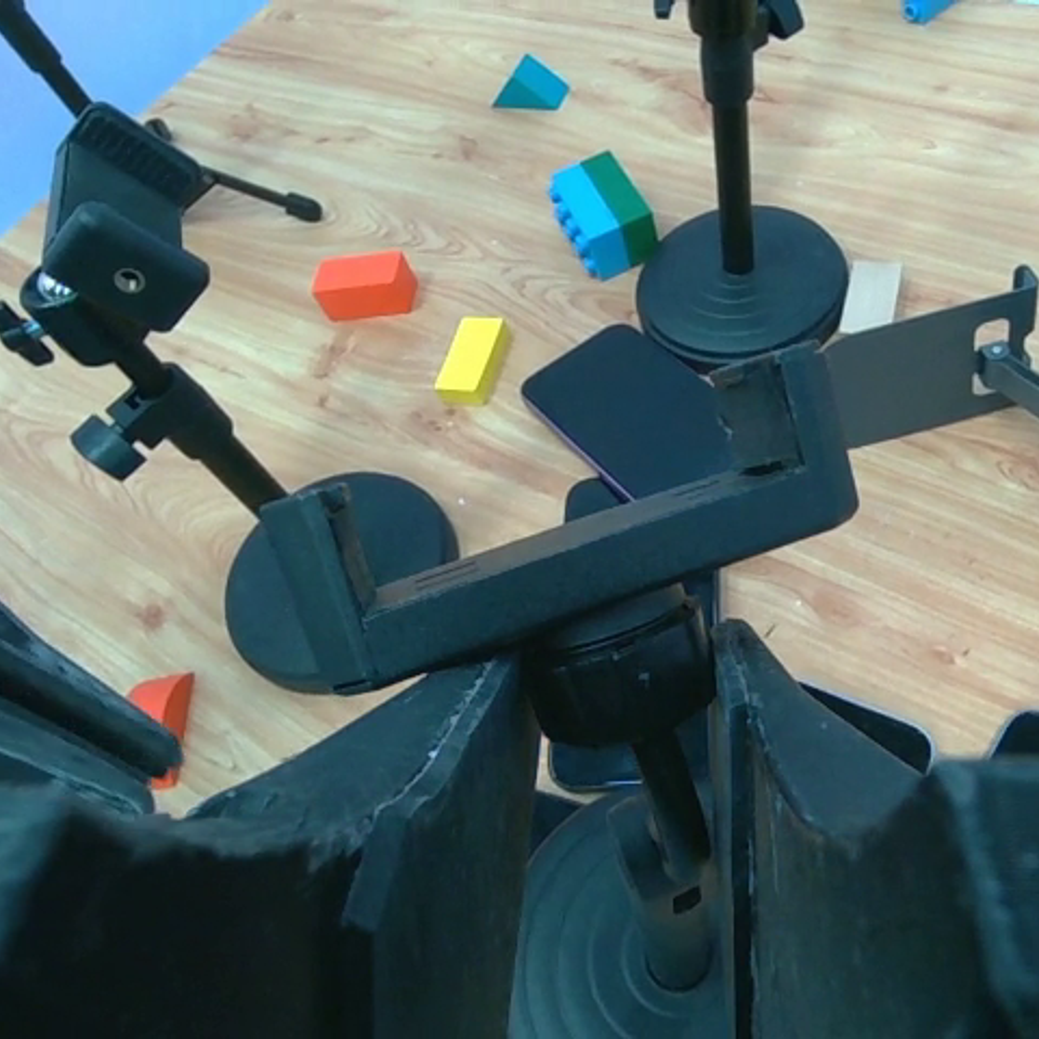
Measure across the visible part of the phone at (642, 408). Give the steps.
Real size ≈ 7.1 cm
Opposite edges: (589, 462), (686, 365)
Apparent size = sqrt((686 - 589)^2 + (462 - 365)^2) = 137 px
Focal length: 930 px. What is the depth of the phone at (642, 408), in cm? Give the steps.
Distance from the camera = focal length * real size / apparent size = 930 * 7.1 / 137 = 48.2 cm
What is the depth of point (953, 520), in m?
0.41
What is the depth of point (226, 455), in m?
0.35
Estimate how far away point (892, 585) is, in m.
0.40
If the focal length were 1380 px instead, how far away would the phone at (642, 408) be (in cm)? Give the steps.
Distance from the camera = focal length * real size / apparent size = 1380 * 7.1 / 137 = 71.5 cm
